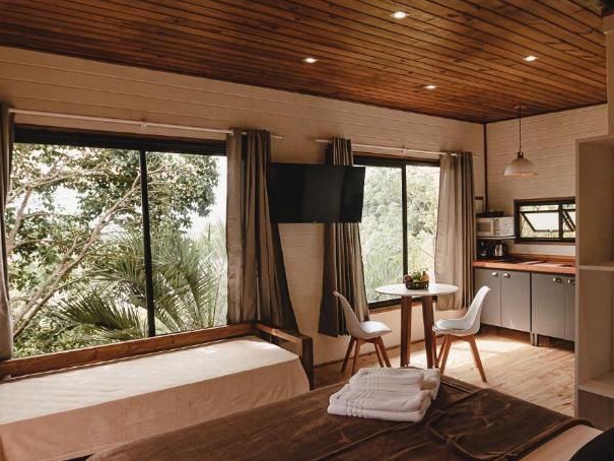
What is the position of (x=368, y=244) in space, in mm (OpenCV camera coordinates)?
(722, 163, 5506)

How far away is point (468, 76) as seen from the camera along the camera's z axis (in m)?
4.17

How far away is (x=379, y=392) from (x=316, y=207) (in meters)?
2.78

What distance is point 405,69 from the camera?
3979mm

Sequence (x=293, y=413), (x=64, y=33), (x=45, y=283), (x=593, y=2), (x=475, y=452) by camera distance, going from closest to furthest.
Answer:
(x=475, y=452) < (x=293, y=413) < (x=593, y=2) < (x=64, y=33) < (x=45, y=283)

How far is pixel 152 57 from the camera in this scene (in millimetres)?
3781

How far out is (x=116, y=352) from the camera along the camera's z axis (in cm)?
379

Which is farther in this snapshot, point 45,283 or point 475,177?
point 475,177

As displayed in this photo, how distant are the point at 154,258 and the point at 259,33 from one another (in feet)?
6.59

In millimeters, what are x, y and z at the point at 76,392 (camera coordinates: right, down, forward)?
(-1404, 999, 3049)

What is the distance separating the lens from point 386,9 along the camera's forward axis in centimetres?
285

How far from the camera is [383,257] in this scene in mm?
5606

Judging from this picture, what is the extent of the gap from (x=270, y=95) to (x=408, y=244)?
93.6 inches

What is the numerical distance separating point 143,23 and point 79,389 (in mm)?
2302

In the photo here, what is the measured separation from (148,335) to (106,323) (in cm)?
34

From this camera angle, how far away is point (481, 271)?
5.91m

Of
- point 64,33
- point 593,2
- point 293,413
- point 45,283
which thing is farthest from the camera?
point 45,283

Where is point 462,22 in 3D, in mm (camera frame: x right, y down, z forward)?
(972, -1285, 3005)

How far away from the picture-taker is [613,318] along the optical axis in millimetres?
2369

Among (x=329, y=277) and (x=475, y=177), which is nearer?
(x=329, y=277)

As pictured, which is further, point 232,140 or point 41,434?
point 232,140

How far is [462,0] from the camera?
2.69 metres

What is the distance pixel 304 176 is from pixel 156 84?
146 cm
